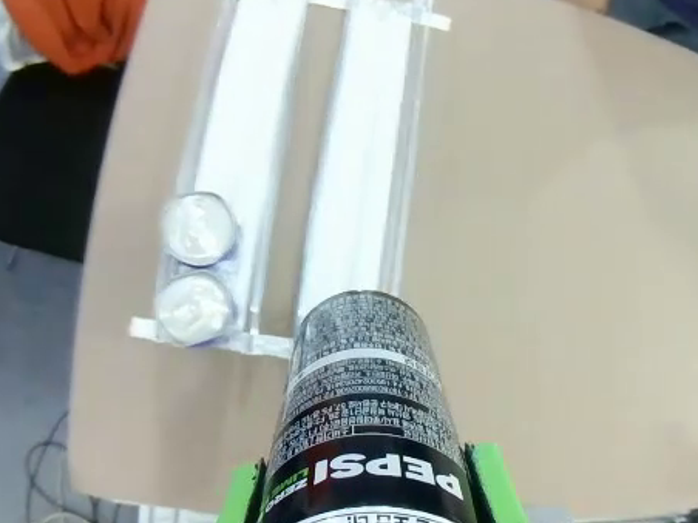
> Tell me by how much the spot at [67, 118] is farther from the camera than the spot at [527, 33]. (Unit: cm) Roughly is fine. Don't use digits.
Forty centimetres.
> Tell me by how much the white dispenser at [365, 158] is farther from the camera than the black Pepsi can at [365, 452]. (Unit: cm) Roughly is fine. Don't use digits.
Forty-two centimetres.
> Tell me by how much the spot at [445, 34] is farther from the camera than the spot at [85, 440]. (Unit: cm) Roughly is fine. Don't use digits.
Eleven centimetres.
